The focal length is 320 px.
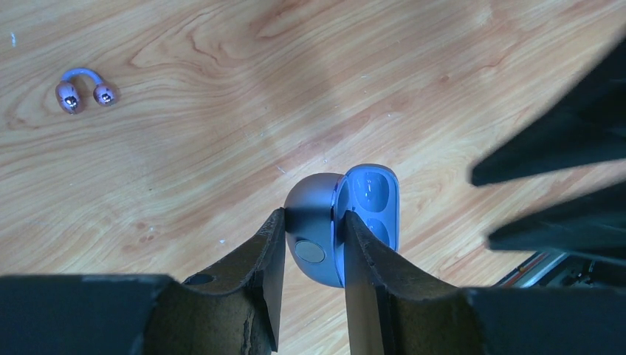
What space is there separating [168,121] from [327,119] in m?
0.116

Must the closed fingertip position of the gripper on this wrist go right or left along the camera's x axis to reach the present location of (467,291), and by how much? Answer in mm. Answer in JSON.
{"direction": "right", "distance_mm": 18}

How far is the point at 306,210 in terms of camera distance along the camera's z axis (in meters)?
0.137

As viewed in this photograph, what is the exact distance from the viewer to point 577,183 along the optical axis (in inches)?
15.58

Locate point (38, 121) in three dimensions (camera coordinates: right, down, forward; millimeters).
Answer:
(-169, -35, 190)

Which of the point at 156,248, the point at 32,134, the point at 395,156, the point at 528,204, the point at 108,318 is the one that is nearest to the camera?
the point at 108,318

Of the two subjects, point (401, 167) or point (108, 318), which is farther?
point (401, 167)

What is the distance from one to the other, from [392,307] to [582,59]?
1.408 ft

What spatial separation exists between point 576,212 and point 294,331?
257 mm

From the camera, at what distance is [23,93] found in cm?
18.5

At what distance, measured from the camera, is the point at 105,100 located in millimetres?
192

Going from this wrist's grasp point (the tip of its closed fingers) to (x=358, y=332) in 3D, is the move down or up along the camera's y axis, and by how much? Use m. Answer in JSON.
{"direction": "down", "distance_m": 0.025}

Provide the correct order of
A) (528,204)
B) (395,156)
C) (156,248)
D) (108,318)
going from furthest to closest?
(528,204) → (395,156) → (156,248) → (108,318)

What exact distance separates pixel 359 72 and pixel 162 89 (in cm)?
14.6

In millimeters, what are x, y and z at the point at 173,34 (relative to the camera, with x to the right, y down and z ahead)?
(-94, -94, 204)

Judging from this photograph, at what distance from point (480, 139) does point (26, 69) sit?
0.359 metres

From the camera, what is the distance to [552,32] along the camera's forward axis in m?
0.318

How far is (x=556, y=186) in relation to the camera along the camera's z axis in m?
0.382

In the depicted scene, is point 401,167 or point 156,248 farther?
point 401,167

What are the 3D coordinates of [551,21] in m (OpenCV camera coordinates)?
(0.231, -0.158, 0.314)

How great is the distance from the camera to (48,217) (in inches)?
8.06

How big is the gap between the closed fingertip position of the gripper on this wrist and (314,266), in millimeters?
24

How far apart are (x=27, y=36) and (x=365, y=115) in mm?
223

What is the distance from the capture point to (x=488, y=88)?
0.307 m

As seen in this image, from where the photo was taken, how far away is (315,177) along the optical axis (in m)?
0.147

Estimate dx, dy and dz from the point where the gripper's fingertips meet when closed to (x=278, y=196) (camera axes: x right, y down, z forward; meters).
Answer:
(-0.031, -0.005, 0.109)
